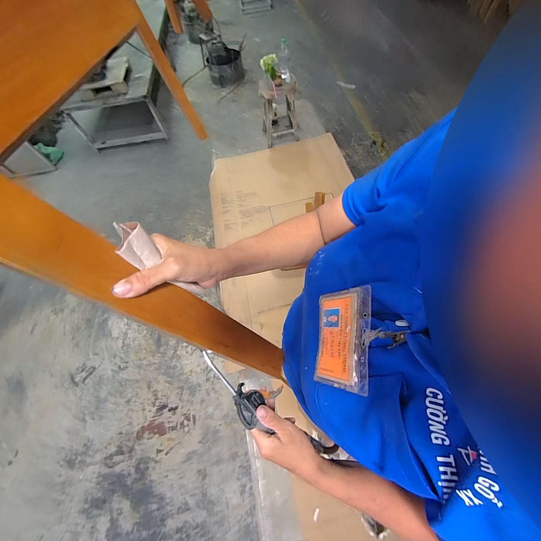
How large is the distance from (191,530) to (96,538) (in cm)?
60.9

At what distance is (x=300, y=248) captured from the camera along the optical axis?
0.358m

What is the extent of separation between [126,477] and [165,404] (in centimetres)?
48.5

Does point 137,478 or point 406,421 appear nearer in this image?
point 406,421

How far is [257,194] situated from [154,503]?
2.316 m

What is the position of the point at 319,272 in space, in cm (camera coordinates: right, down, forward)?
(6.5, 0.2, 30.6)

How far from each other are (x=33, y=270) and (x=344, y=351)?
0.278 metres

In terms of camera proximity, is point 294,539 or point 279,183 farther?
point 279,183

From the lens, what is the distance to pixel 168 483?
160.6 cm

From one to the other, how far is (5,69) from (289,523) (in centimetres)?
153.0

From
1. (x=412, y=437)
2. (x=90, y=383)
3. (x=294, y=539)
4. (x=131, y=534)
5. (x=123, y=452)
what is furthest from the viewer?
(x=90, y=383)

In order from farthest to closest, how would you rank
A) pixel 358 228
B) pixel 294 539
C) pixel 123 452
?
pixel 123 452
pixel 294 539
pixel 358 228

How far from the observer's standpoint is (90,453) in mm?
1731

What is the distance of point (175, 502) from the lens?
1555mm

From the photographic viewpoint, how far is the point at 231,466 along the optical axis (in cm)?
163.7

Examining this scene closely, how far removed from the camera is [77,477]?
165.9 centimetres

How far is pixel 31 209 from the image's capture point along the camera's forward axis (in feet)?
0.591

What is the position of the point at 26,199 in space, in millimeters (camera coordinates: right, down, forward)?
(-188, -54, 180)

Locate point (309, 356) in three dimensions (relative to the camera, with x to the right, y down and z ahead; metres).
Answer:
(0.049, 0.109, 0.296)

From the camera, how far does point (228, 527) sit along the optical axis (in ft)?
4.910

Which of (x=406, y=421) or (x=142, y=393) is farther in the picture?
(x=142, y=393)

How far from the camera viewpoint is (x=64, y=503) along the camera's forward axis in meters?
1.605

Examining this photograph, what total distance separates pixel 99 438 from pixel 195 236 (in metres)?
1.890
